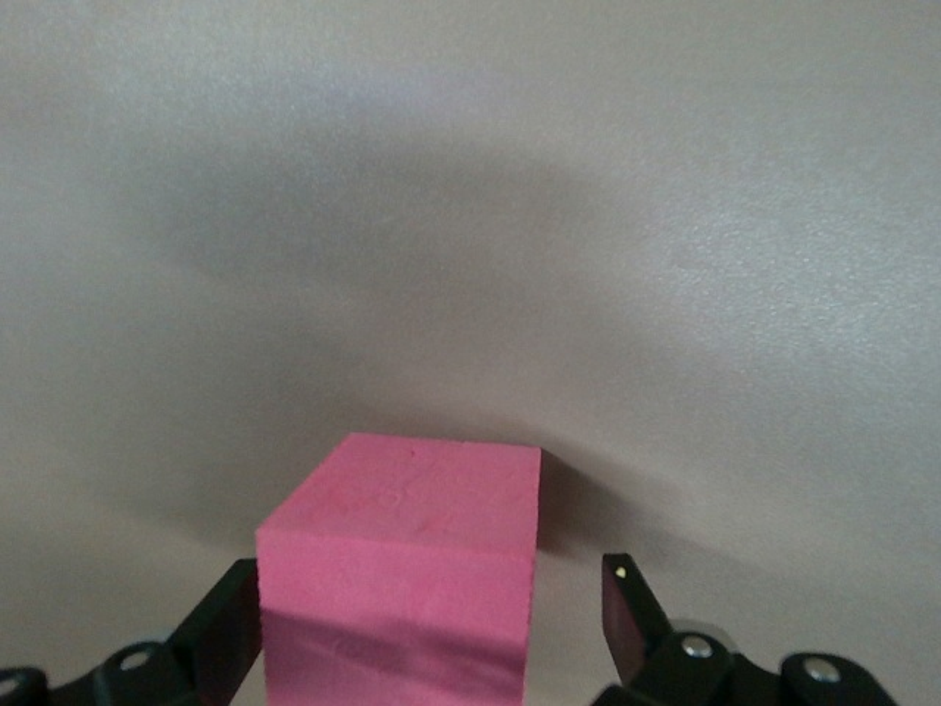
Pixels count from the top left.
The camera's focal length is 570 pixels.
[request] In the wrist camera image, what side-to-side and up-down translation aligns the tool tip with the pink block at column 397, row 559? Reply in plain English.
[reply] Lining up the fingers on the pink block at column 397, row 559 means moving them 0.004 m left and 0.027 m up.
